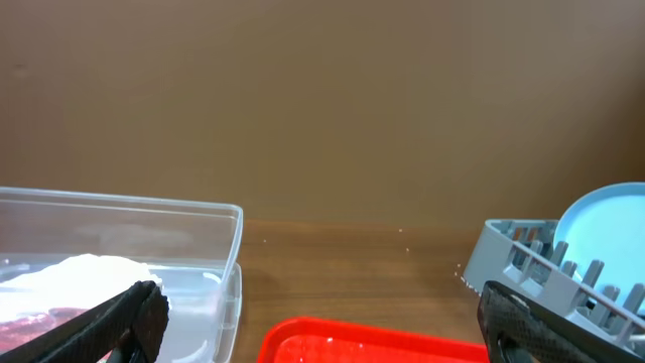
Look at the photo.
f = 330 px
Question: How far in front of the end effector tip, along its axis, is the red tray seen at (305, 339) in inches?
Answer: ~7.2 inches

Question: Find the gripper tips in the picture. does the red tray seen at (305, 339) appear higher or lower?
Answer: lower

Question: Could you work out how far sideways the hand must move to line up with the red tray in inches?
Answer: 0.8 inches left

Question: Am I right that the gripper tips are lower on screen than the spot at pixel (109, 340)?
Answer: no

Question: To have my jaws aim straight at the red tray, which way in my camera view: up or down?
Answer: down

